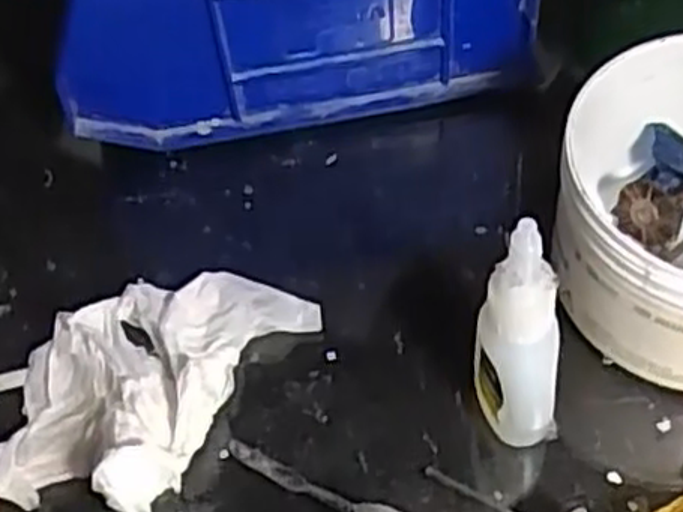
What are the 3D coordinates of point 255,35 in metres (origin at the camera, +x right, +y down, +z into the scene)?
(-0.028, -0.073, 0.330)

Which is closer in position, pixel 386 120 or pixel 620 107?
pixel 620 107

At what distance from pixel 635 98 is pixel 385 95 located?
95 millimetres

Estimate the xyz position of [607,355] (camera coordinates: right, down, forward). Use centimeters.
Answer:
(7.9, 3.0, 29.5)

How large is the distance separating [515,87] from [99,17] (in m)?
0.150

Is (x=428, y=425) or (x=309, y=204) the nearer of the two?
(x=428, y=425)

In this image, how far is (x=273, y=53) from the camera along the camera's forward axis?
0.338m

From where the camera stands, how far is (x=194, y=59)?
1.104 feet

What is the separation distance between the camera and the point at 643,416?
289 millimetres

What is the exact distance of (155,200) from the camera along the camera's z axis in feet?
1.163

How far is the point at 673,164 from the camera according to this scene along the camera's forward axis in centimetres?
31.3

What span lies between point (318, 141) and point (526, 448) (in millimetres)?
138

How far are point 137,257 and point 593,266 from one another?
158 mm

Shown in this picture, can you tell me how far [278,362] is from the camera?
315 millimetres

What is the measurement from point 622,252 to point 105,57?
0.181 meters

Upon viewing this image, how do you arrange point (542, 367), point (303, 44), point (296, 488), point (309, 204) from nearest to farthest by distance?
1. point (542, 367)
2. point (296, 488)
3. point (303, 44)
4. point (309, 204)

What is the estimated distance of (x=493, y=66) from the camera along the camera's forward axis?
0.360m

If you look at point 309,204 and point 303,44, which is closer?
point 303,44

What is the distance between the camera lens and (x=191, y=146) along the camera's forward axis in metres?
0.363

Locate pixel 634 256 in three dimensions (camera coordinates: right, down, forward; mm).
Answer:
(76, 0, 254)

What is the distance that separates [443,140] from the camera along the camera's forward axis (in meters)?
0.374

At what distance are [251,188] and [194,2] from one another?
70 millimetres

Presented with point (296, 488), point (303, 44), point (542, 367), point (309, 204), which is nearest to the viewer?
point (542, 367)
